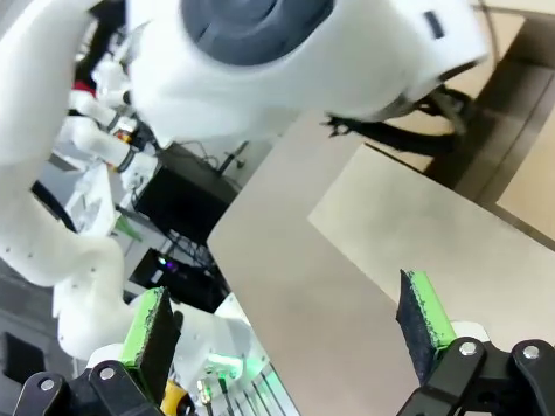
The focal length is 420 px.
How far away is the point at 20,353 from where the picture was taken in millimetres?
2287

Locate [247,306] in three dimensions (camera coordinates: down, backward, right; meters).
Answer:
(0.172, -0.729, -0.052)

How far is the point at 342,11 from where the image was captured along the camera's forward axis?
17.1cm

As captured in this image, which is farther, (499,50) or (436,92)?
(499,50)

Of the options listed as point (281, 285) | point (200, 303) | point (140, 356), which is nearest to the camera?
point (140, 356)

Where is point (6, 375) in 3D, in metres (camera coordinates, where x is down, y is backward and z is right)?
(1.035, -2.072, -1.630)

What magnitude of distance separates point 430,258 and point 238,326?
23.01 inches

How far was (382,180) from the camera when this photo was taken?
0.484 metres

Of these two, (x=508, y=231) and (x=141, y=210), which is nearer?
(x=508, y=231)

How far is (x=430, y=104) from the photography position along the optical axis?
1.090 ft

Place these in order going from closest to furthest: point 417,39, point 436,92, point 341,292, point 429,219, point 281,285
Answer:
point 417,39
point 436,92
point 429,219
point 341,292
point 281,285

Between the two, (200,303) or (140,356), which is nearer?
(140,356)

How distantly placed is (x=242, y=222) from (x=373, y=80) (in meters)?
0.658

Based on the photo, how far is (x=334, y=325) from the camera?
0.574 m

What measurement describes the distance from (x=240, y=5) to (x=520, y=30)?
47.8cm

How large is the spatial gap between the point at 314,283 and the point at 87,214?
5.712ft

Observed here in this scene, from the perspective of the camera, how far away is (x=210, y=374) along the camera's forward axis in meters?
0.817

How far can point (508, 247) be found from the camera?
0.332m

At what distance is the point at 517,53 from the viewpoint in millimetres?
516

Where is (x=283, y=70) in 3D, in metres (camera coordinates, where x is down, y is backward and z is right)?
(-0.061, -0.184, 0.003)

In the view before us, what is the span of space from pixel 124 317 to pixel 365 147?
1.574 feet

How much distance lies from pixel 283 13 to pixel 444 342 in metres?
0.139

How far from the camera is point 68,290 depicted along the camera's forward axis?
66.3cm
